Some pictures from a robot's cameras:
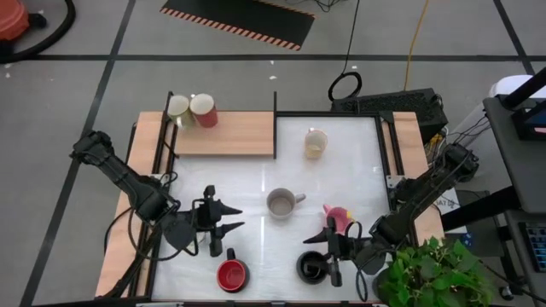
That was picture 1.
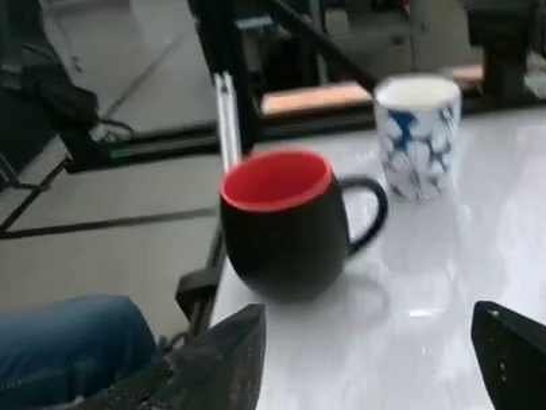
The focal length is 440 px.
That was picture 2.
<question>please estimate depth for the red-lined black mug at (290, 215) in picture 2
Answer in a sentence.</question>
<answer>I'd estimate 30.0 centimetres.</answer>
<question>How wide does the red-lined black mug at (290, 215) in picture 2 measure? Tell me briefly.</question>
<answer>The red-lined black mug at (290, 215) in picture 2: about 11.4 centimetres.</answer>
